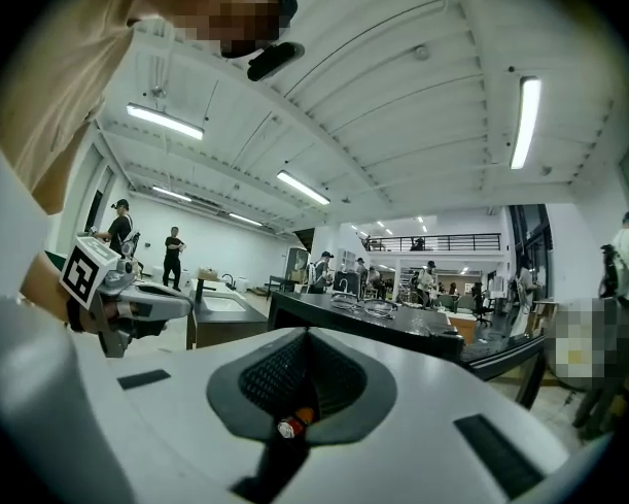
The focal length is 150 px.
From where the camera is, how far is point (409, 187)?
2670mm

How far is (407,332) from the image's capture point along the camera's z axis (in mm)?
188

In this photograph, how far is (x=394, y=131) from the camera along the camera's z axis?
1.596m

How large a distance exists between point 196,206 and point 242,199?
2007 mm

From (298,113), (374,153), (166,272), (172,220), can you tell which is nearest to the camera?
(298,113)

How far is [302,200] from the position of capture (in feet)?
13.540

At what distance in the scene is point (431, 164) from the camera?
1.951m

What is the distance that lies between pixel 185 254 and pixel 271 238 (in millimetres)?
3311

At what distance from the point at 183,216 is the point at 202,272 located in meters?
2.182

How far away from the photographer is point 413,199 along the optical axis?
300.6cm

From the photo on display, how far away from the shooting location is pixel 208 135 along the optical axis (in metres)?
1.932

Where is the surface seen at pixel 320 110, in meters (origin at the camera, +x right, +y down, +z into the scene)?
(0.091, -1.708, 1.505)

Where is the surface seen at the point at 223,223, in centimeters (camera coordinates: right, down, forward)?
(-346.0, -110.6, 538.5)

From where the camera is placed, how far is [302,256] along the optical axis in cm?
502.1

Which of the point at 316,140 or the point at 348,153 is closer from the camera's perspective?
the point at 316,140

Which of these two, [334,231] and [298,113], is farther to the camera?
[334,231]

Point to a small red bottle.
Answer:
(287, 425)

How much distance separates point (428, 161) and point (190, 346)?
4024 millimetres
